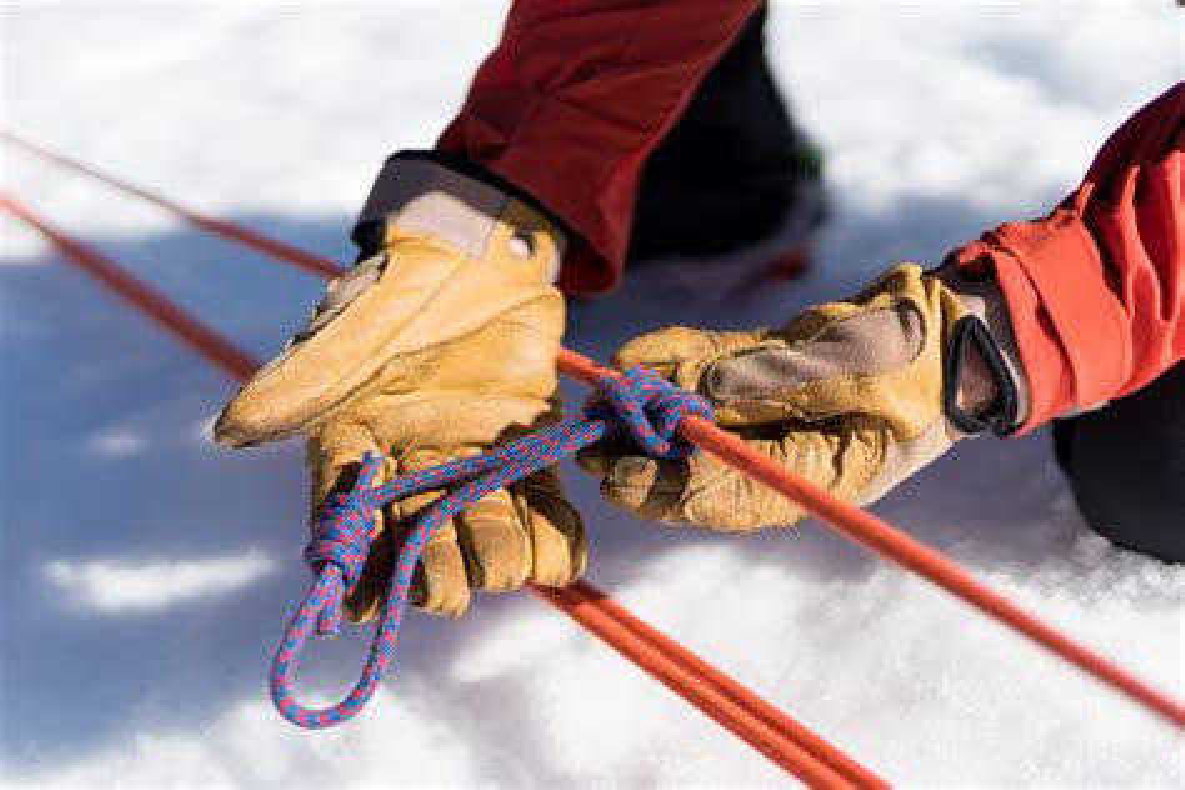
narrower than 5 cm, the rope knot at 343,543? Answer: yes
Which is closer to where the photo was taken from, the glove cuff at 453,211 or the loop of cord? Answer: the loop of cord
From where this photo was taken, how far away is the yellow leather glove at 431,378, in cm? Answer: 103.8 cm
What's the physical length of the rope knot at 343,543, in cm? Answer: 8.5 cm
